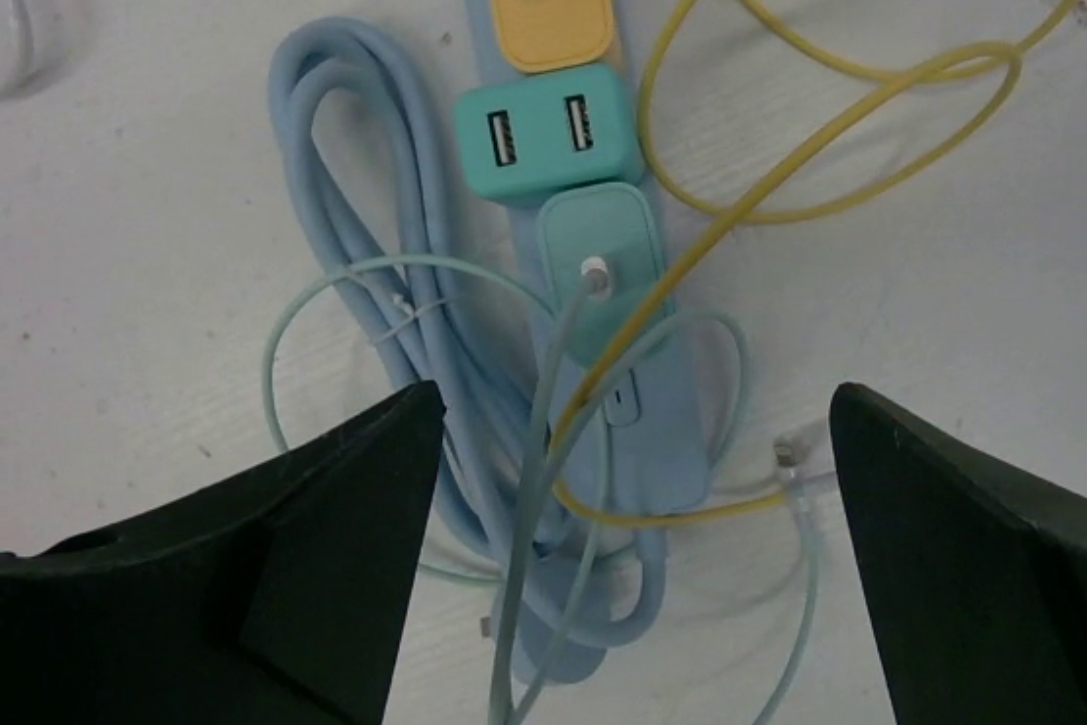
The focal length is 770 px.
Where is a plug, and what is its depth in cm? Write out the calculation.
Position in the image: (541, 136)
Endpoints: (460, 156), (632, 120)
Size in pixels = √((632 - 460)² + (156 - 120)²) = 176 px
Real size ≈ 4.0 cm
Depth = focal length × real size / size in pixels = 770 × 4.0 / 176 = 17.5 cm
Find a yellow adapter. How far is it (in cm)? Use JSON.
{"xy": [563, 28], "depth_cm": 17.3}
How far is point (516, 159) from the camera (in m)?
0.175
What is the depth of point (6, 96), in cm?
25.3
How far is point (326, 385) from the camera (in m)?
0.257
